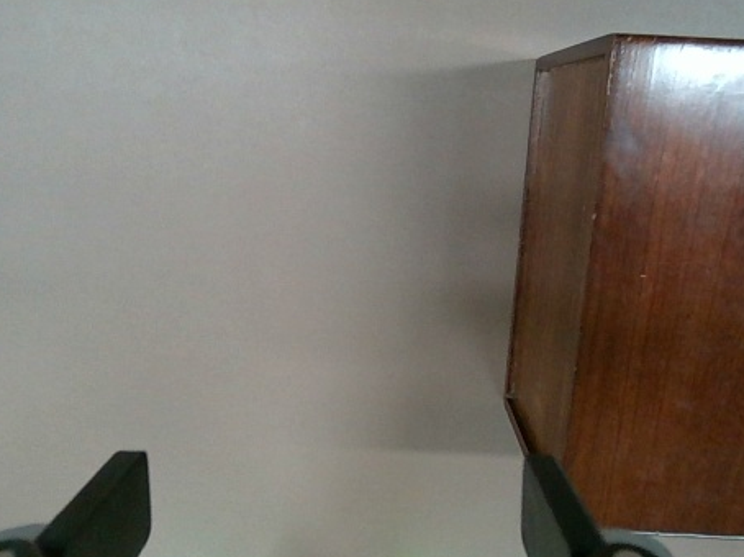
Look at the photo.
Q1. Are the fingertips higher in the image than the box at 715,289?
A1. no

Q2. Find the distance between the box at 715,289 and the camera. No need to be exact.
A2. 16 inches

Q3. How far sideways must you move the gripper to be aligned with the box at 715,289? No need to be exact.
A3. 9 inches to the right

